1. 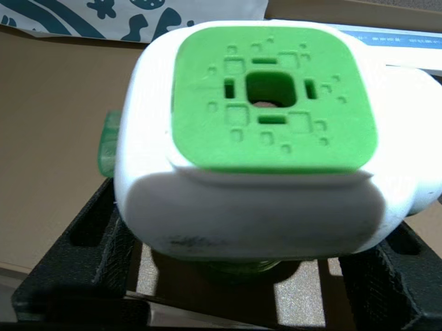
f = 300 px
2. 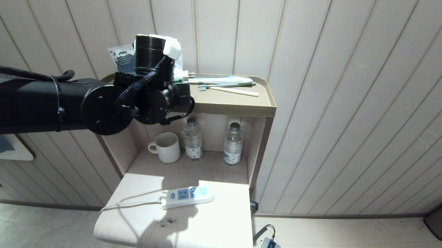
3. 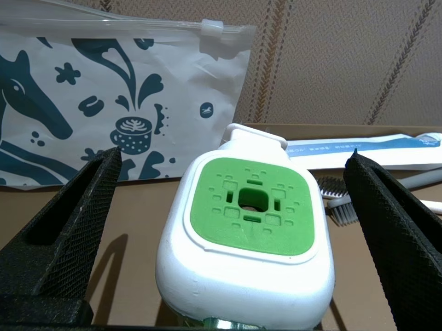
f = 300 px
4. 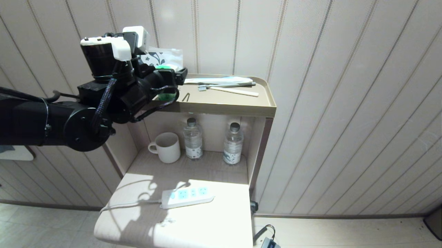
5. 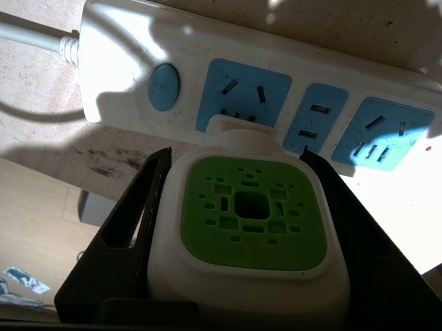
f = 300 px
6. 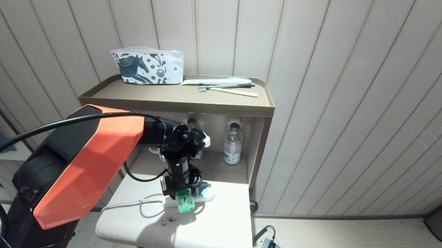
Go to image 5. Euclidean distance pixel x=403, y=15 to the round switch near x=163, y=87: 111 millimetres
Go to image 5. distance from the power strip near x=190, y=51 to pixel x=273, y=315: 99 millimetres
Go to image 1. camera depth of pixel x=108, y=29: 174 millimetres
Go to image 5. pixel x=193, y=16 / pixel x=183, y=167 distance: 68 millimetres
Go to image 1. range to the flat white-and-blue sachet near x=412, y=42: 177 millimetres
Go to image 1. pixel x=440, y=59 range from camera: 168 millimetres
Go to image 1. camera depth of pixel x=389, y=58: 171 millimetres
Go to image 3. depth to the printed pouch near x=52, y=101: 166 millimetres
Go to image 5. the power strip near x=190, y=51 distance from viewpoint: 120 millimetres
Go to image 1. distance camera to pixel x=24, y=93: 163 millimetres
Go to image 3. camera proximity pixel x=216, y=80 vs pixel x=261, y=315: pixel x=261, y=315
